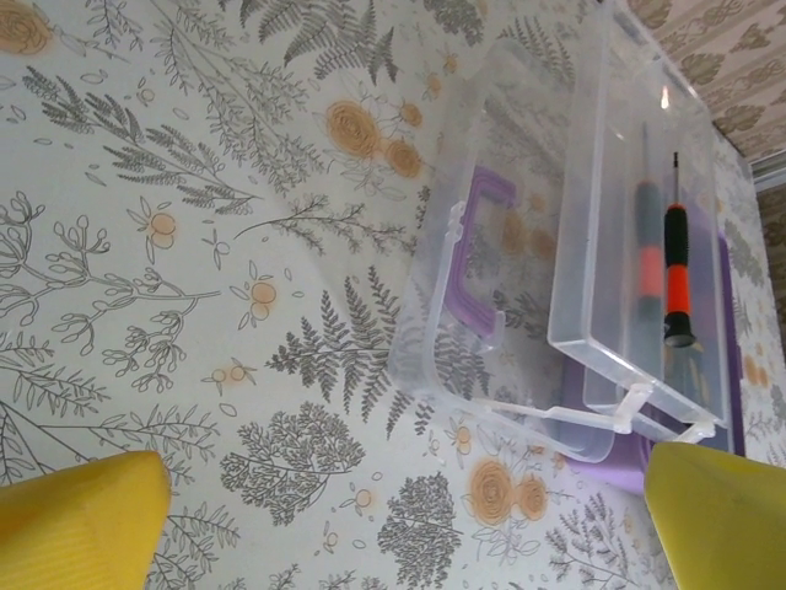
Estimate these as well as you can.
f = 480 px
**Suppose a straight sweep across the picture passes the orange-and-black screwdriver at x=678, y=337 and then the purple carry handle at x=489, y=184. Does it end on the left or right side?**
left

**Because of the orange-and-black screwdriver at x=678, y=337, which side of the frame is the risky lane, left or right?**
right

